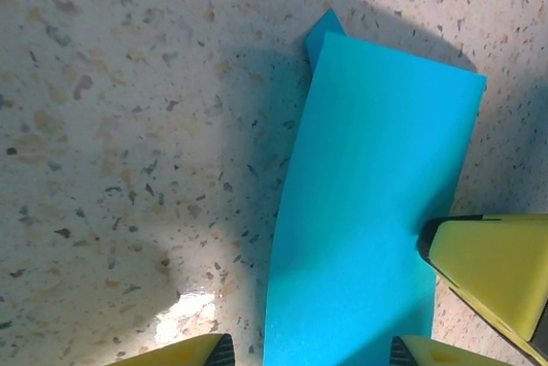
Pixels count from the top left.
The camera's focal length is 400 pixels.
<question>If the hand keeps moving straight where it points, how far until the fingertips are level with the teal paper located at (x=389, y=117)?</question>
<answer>Still 2.0 in.</answer>
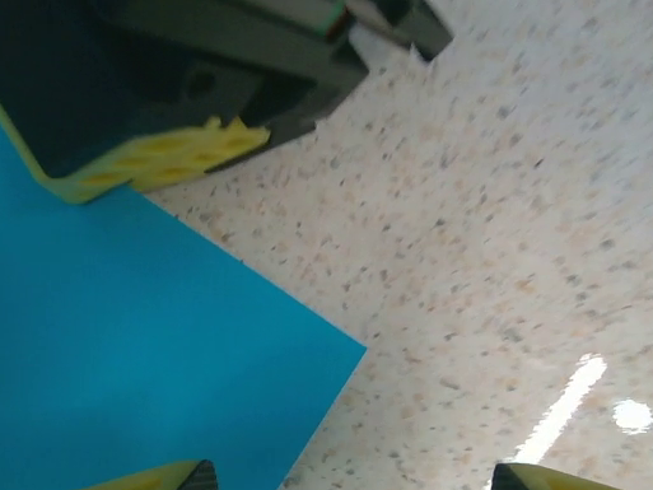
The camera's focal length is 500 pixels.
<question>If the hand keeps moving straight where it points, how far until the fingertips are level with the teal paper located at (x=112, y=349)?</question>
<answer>Still 2.1 in.</answer>
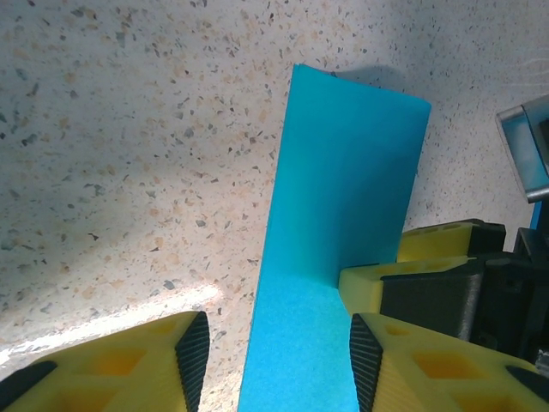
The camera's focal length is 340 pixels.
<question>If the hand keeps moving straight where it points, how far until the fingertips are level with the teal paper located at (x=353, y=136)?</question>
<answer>Still 4.1 in.</answer>
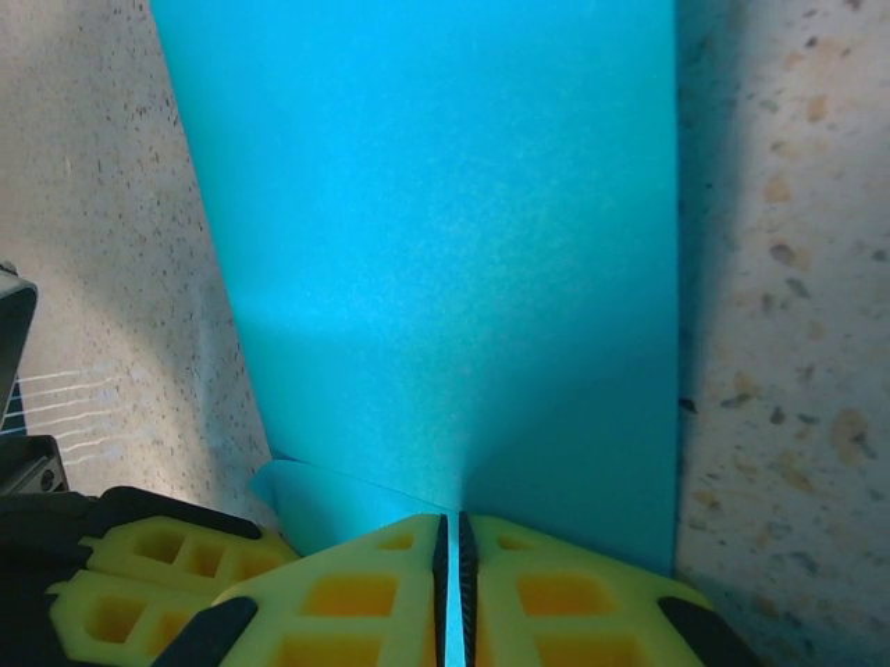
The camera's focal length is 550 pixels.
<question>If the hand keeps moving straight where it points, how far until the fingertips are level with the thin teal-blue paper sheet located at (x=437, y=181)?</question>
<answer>Still 0.5 in.</answer>
